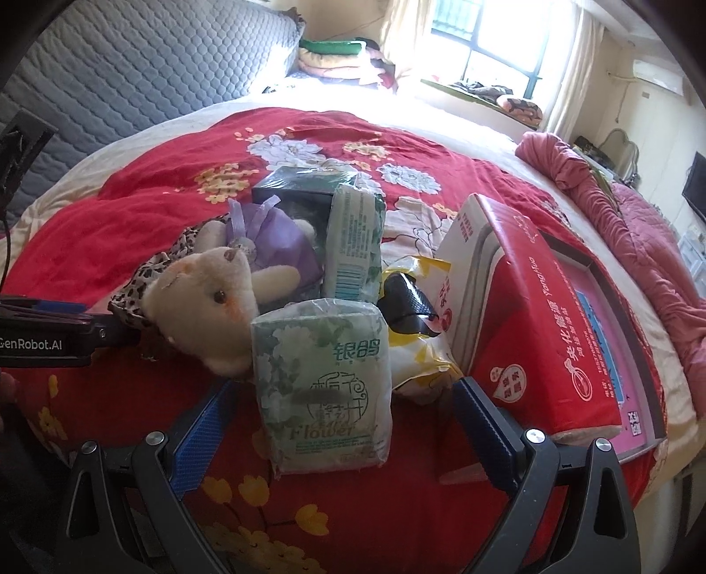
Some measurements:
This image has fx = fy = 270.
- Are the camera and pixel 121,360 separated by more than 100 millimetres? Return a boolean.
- True
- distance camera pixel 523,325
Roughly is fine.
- 100 millimetres.
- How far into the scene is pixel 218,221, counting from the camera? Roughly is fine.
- Estimated at 136 millimetres.
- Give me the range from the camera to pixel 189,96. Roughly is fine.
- It's 588 millimetres away.
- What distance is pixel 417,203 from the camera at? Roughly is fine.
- 306 millimetres, roughly.
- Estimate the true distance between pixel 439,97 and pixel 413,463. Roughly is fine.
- It comes to 3063 millimetres.
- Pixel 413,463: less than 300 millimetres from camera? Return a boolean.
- True
